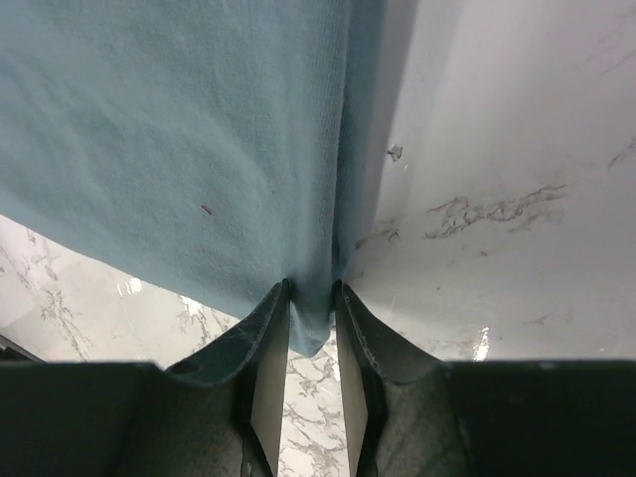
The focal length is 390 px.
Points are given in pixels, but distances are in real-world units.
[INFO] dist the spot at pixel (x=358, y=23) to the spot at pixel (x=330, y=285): 88 millimetres
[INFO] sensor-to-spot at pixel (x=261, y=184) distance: 145 millimetres
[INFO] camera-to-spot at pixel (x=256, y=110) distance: 131 millimetres
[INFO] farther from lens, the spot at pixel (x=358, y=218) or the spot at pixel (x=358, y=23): the spot at pixel (x=358, y=218)
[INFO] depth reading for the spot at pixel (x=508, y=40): 91 millimetres
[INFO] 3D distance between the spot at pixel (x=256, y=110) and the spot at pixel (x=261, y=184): 27 millimetres
